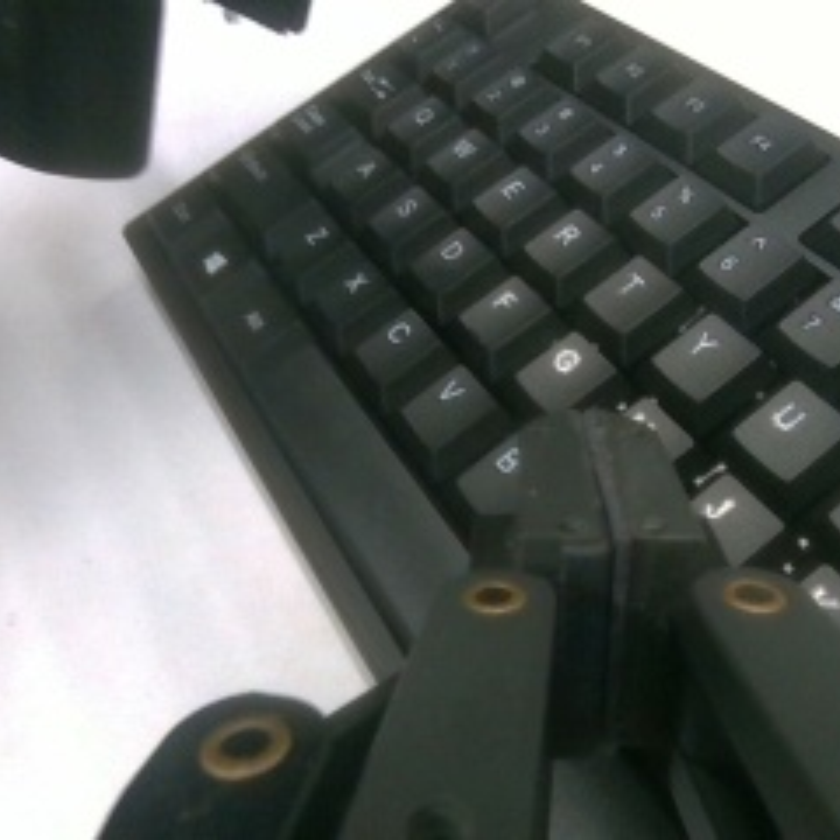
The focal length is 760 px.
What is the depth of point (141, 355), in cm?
18.8
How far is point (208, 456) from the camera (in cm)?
16.7
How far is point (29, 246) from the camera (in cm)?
22.2
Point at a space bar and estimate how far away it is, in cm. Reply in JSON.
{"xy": [404, 551], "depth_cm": 12.4}
